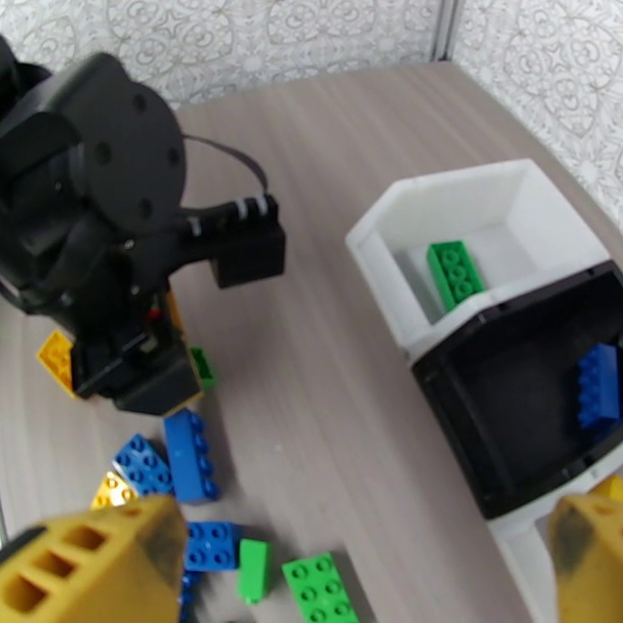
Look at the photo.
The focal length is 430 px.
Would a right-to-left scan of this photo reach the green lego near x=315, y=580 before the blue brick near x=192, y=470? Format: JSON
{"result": "yes"}
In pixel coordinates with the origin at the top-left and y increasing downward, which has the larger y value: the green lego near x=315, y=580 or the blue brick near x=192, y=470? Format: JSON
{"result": "the green lego"}
